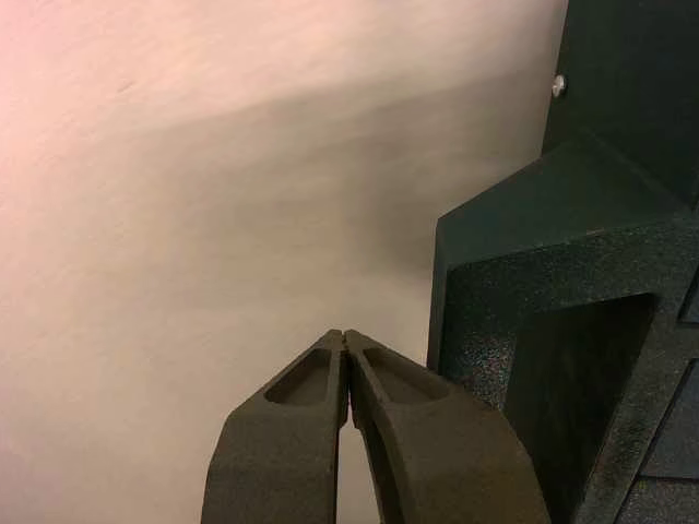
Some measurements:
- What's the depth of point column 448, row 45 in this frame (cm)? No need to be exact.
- 15 cm
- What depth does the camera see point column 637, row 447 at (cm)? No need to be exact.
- 11 cm
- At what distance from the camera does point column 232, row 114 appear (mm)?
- 161 mm
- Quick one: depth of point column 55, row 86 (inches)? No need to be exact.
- 6 in
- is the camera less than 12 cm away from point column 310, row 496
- yes
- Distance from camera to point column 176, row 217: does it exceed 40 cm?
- no
